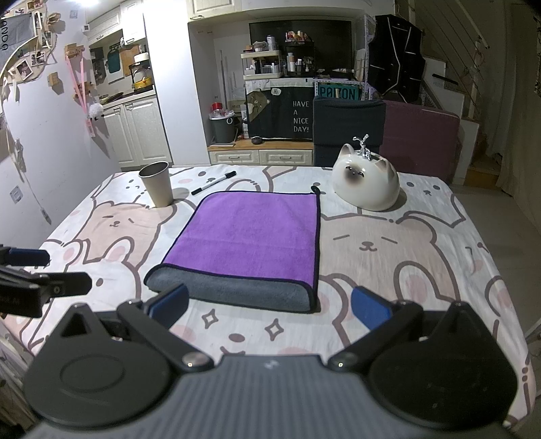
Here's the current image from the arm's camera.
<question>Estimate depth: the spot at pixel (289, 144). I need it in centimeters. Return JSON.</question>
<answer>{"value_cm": 218.6}</answer>
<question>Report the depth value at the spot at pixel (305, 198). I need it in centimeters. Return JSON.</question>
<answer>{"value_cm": 59.2}</answer>
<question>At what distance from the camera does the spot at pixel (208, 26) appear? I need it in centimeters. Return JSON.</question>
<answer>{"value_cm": 177.9}</answer>
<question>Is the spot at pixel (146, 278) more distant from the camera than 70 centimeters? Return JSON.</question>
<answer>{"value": false}</answer>
